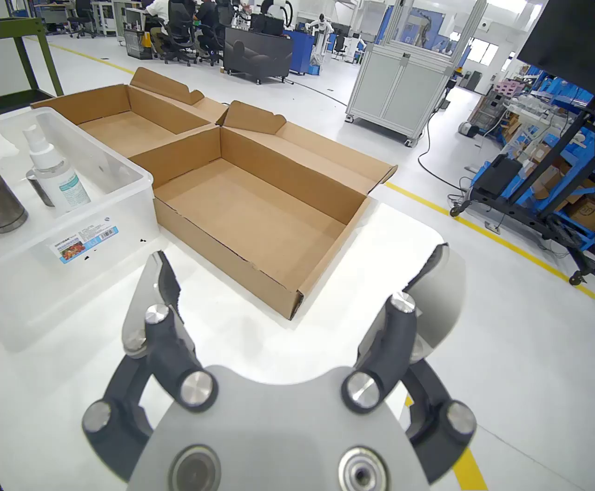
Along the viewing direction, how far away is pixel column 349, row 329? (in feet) 1 foot.
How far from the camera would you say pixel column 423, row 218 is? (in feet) 5 feet.
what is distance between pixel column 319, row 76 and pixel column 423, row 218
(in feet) 14 feet.
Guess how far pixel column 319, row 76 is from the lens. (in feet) 15 feet.
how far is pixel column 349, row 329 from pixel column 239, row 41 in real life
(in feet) 13 feet.
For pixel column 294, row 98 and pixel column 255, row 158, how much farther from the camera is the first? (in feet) 8 feet.
